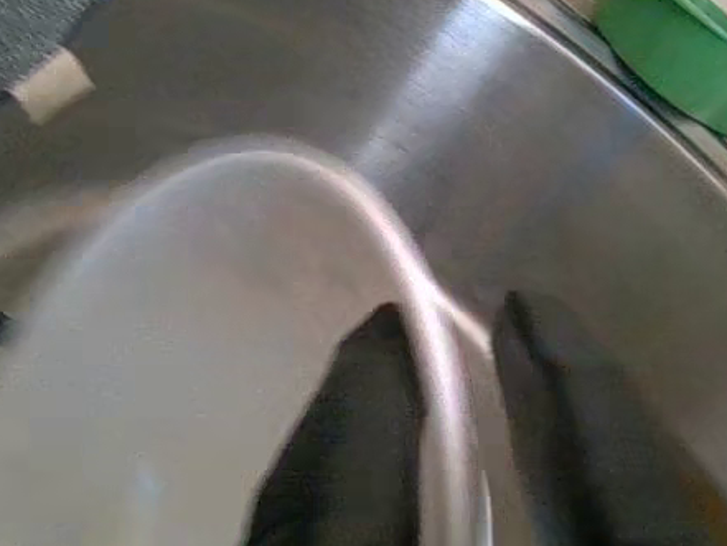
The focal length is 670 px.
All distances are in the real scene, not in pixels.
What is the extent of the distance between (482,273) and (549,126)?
8.7 cm

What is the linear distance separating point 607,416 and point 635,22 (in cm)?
31.5

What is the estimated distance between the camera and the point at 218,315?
15.8 centimetres

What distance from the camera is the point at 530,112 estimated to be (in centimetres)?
33.2

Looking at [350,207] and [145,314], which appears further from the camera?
[145,314]

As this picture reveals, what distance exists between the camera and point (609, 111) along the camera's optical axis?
12.95 inches

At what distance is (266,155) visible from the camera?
137mm

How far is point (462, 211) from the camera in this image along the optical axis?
35.8 centimetres

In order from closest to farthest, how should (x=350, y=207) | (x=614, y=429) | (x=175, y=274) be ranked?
(x=614, y=429)
(x=350, y=207)
(x=175, y=274)

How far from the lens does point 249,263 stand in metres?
0.150

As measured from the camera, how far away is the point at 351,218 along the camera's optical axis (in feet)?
0.412

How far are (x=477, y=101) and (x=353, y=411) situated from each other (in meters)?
0.284

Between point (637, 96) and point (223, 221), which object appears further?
point (637, 96)

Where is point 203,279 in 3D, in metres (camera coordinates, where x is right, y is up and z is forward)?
(-0.037, -0.002, 0.157)

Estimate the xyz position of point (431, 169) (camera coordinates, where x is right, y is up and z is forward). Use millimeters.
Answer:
(36, 54, 348)

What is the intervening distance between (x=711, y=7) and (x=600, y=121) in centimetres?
15.4

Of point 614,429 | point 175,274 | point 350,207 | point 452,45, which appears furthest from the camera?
point 452,45

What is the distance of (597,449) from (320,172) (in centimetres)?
7.9

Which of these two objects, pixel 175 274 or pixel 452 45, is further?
pixel 452 45

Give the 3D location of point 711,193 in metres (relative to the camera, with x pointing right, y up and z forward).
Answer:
(0.171, 0.039, 0.318)

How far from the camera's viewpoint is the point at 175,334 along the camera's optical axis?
0.536 ft

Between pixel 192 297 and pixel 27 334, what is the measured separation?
0.148ft

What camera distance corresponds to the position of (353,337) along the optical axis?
3.48 inches
